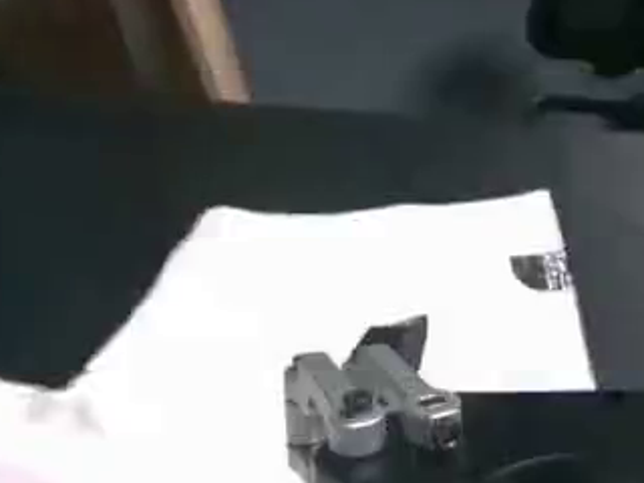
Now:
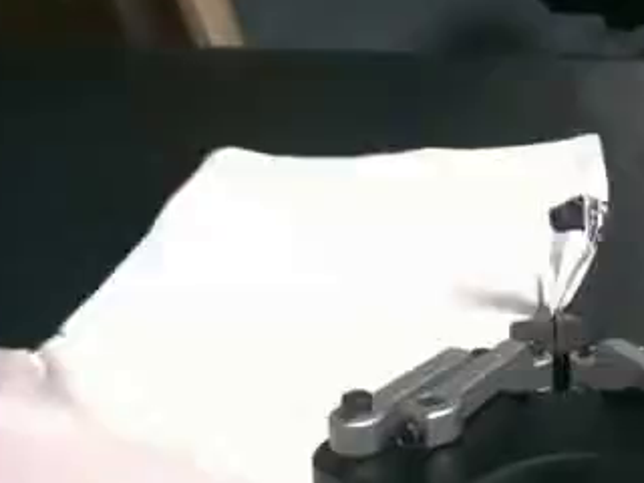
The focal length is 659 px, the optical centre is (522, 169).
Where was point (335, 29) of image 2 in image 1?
[329, 61]
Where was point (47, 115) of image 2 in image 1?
[81, 164]
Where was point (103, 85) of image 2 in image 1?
[132, 136]
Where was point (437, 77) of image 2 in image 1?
[440, 142]
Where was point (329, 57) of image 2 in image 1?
[340, 118]
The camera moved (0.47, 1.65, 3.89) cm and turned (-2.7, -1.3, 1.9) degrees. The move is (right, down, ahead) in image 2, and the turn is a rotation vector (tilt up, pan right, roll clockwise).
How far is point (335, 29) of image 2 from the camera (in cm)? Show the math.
Same point in image 1: (329, 61)
Lens distortion: small
Corrected for the turn = (329, 61) rotated by (2.7, 1.3, -1.9) degrees = (340, 36)
Shift in y = 36 - 29 = 7 px, too small to triangulate
Estimated depth ≈ 236.9 cm
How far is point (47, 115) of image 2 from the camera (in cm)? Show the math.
Same point in image 1: (81, 164)
Lens distortion: too large to triangulate
Estimated depth ≈ 35.4 cm
